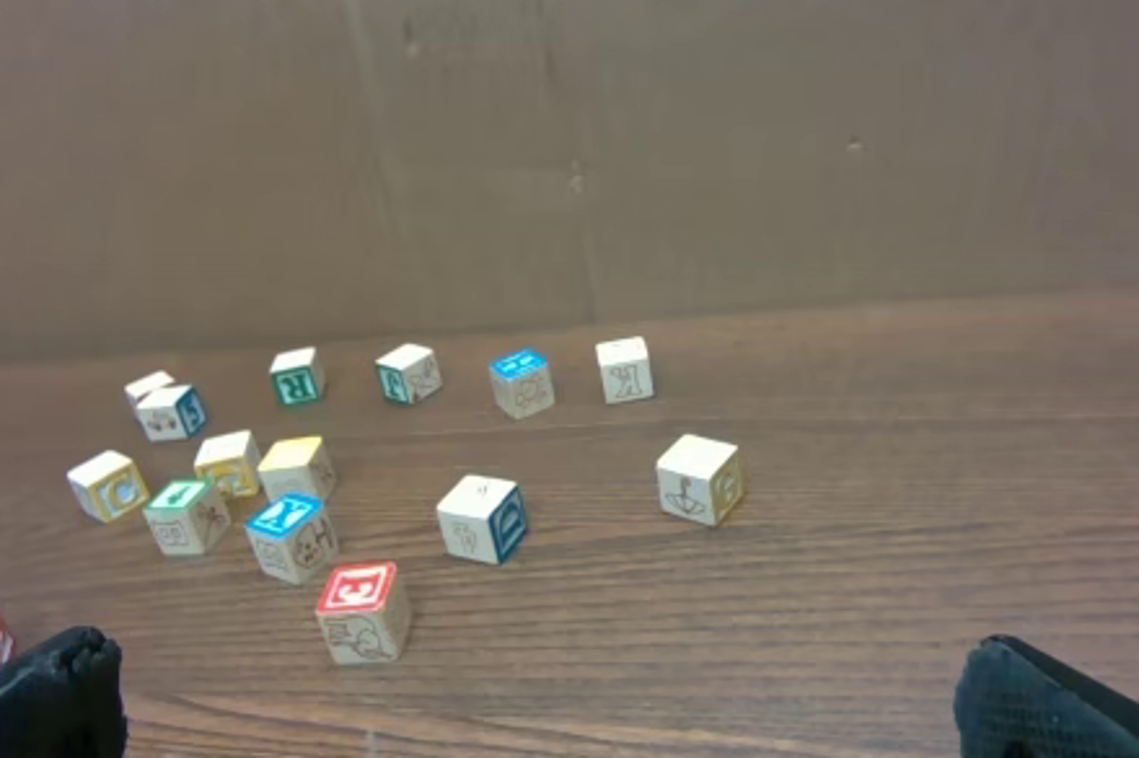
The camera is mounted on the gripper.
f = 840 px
Please work out how wide the teal-faced cube at 293,536 is. In meters, please. Roughly is fine. Number only.

0.04

Figure out whether the teal-faced cube at 293,536 or the pale cream cube at 622,355 is nearer the camera.

teal-faced cube

